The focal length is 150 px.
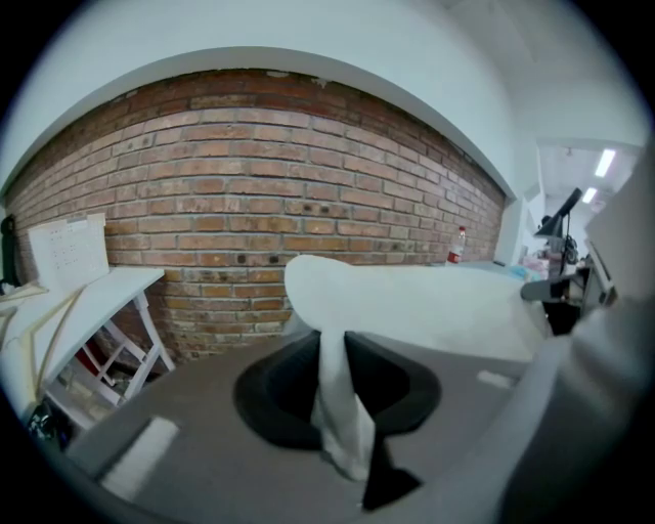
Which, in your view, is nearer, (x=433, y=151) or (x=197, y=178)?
(x=197, y=178)

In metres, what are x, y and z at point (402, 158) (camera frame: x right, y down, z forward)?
(0.306, -0.411, 0.537)

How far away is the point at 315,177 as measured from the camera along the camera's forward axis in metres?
0.47

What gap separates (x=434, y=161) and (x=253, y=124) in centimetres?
78.1

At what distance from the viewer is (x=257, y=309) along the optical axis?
0.54 metres

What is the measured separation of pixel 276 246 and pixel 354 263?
0.30 meters

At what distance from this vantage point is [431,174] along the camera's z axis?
604 millimetres

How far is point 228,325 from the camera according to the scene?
0.52 m

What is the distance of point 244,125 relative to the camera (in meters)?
0.35

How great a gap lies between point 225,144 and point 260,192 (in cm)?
19.2

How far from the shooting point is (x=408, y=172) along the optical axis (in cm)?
56.5

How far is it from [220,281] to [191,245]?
0.16 metres

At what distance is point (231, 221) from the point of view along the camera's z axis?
428 mm

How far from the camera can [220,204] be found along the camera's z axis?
402 mm

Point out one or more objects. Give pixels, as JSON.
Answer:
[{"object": "cushion", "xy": [409, 302]}]

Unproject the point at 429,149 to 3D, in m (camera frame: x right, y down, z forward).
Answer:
(0.475, -0.509, 0.563)

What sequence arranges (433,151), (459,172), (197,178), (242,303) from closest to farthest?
(197,178)
(242,303)
(433,151)
(459,172)

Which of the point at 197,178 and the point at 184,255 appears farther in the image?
the point at 184,255
